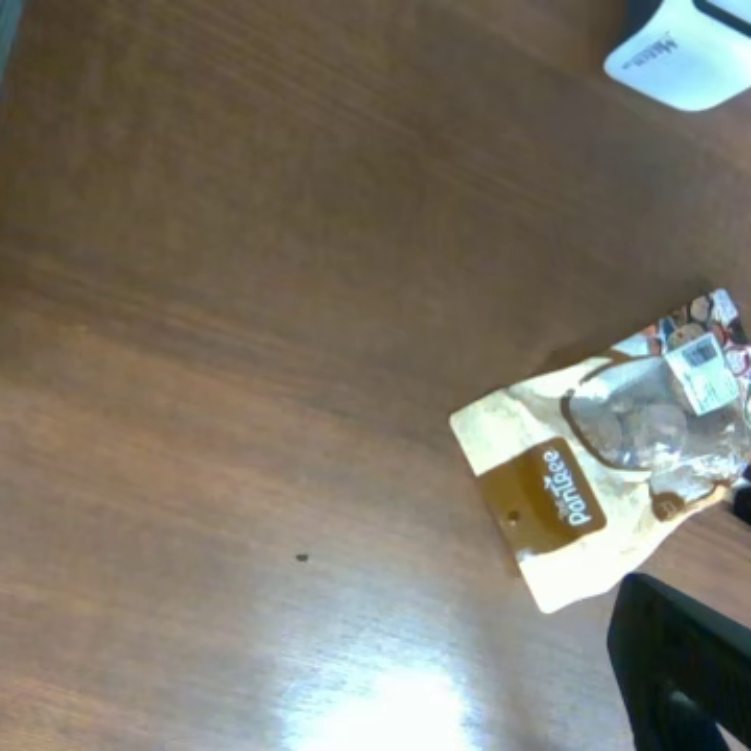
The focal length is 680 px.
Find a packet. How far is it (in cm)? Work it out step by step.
Position in the image: (612, 445)
Endpoints: (589, 359), (670, 533)
Span in the image = sqrt((670 - 589)^2 + (533 - 359)^2) = 192 px
Physical span ≈ 14.7 cm
Distance = focal length * physical span / span in the image = 680 * 14.7 / 192 = 52.1 cm
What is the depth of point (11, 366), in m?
0.406
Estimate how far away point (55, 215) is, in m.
0.403
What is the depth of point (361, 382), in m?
0.450
